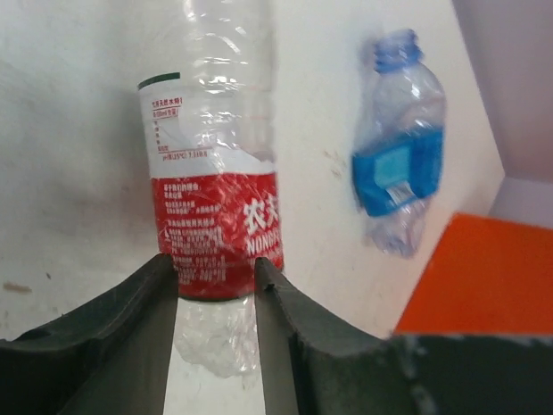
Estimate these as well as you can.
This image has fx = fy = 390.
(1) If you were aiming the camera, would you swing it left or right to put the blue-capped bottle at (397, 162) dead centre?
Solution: right
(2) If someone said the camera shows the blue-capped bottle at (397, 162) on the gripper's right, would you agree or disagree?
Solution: agree
